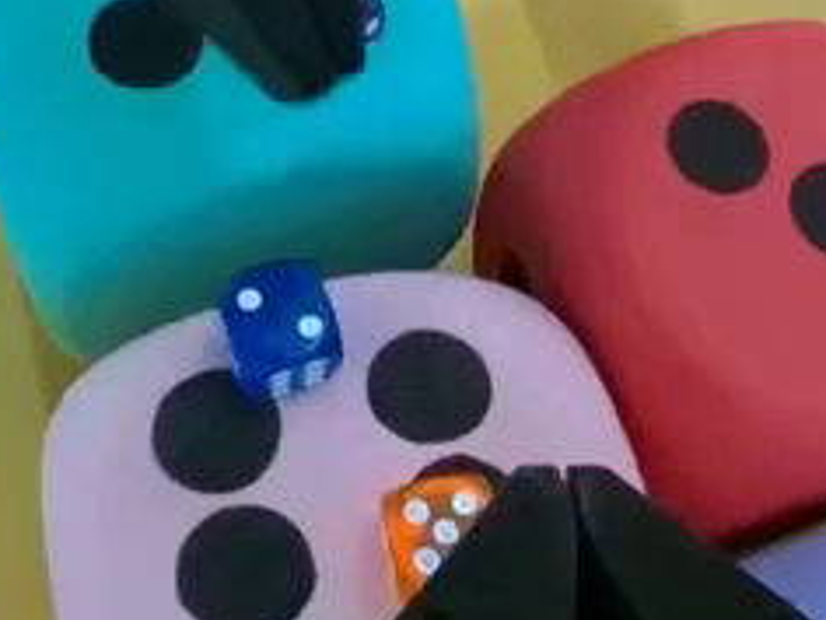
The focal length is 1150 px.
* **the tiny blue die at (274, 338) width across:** 0.6 inches
